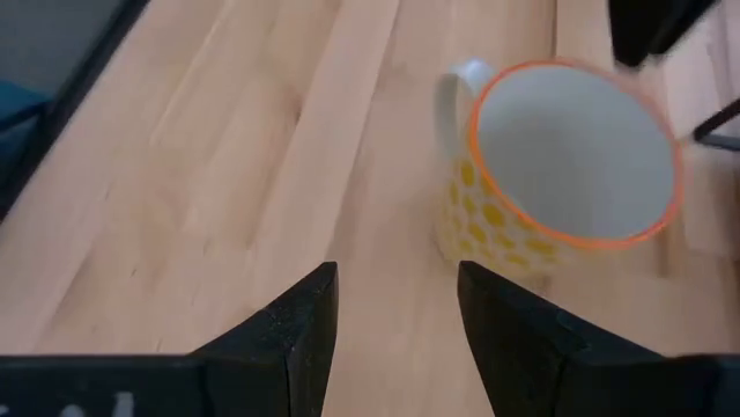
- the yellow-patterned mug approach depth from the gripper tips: 6.9 cm.
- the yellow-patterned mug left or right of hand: Right.
